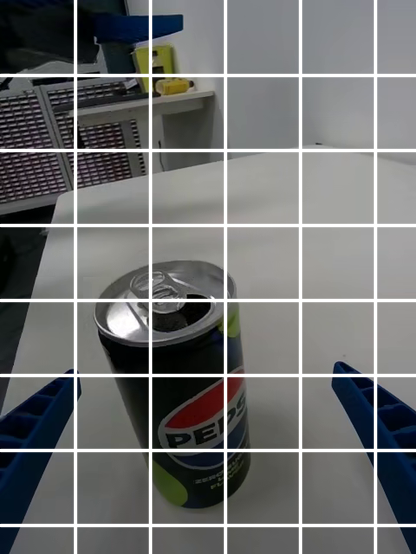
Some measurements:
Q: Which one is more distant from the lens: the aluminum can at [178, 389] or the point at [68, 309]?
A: the point at [68, 309]
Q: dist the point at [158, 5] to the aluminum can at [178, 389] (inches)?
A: ~94.5 inches
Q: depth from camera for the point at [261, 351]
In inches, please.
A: ~9.4 inches
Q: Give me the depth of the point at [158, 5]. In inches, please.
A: ~74.7 inches
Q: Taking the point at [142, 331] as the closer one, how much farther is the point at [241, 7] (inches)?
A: ~36.0 inches
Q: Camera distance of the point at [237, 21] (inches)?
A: ~41.8 inches
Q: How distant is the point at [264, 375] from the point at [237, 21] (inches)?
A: ~48.0 inches
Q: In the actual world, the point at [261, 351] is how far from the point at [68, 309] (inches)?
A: ~7.3 inches
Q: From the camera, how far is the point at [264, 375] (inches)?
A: ~8.7 inches
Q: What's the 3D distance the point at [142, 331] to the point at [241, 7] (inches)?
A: ~49.4 inches
